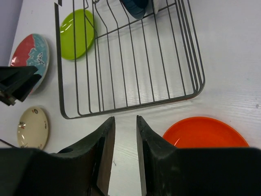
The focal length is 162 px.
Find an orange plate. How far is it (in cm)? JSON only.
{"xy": [204, 133], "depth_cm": 27.9}
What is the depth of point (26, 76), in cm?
34.8
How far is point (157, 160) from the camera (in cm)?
4.2
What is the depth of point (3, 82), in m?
0.324
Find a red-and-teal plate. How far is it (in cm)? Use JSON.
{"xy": [30, 57], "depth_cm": 55.1}
